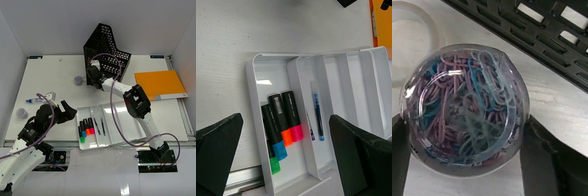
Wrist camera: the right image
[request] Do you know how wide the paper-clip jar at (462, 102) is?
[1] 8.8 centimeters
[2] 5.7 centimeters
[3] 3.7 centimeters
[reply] [2]
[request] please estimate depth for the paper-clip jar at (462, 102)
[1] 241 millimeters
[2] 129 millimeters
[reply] [2]
